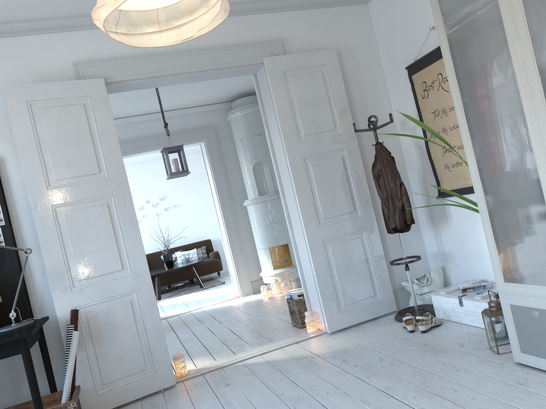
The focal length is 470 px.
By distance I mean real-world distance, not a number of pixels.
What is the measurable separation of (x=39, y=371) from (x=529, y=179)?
14.6ft

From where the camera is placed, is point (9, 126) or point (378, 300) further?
point (378, 300)

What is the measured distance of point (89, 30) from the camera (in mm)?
3555

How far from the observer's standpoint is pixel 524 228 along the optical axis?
4.72 meters

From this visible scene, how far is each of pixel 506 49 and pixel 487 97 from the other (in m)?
0.52

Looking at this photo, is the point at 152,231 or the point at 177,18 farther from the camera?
the point at 152,231

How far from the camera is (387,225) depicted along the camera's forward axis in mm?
3827

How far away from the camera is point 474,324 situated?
129 inches

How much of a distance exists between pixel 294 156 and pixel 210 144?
3157mm

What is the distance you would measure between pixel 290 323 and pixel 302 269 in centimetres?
70

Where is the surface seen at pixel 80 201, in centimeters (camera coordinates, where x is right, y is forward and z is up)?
(-136, 333, 8)

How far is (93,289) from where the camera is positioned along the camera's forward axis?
3.31m

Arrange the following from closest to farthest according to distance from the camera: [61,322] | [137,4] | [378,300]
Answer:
[137,4] < [61,322] < [378,300]

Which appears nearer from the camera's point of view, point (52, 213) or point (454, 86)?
point (454, 86)

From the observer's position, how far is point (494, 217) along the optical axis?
15.8 feet

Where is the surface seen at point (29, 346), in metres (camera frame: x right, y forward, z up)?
(-1.40, 2.71, -0.77)

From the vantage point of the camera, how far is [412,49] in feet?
12.7

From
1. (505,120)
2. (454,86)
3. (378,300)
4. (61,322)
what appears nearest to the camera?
(454,86)

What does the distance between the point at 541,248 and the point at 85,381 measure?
12.9 ft

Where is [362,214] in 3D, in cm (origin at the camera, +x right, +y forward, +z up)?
(77, 405, -1)

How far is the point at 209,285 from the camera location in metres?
9.01

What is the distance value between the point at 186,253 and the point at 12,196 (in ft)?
22.3

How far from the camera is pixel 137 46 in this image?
1.22m
